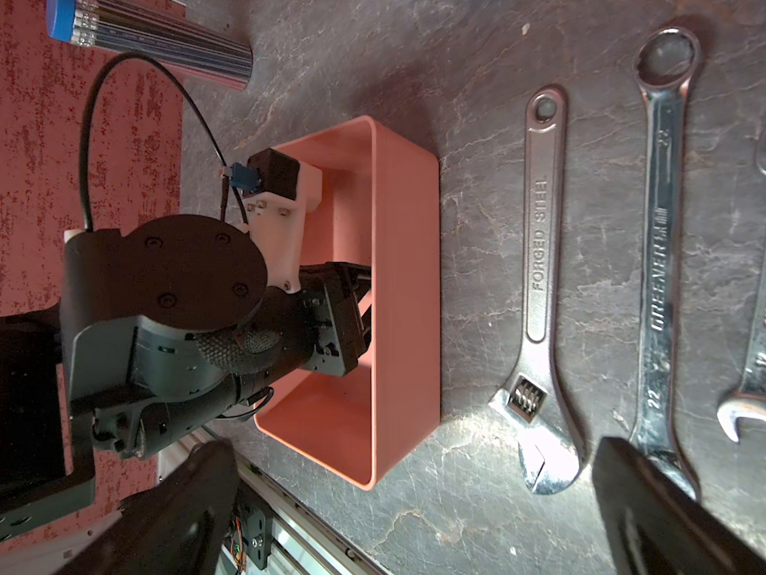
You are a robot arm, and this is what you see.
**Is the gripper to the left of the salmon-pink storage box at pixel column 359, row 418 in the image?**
Nope.

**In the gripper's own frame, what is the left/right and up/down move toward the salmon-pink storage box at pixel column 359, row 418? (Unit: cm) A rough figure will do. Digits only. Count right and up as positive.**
(-5, -20)

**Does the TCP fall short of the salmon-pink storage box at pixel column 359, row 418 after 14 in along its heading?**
Nope.

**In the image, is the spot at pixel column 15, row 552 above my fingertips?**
Nope.

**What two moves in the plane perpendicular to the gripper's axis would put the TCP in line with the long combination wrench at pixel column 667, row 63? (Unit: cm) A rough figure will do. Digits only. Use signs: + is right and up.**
(15, 8)

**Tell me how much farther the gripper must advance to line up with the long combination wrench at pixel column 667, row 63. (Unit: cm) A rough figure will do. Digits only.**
18

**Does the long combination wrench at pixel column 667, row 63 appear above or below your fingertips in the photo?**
Above.

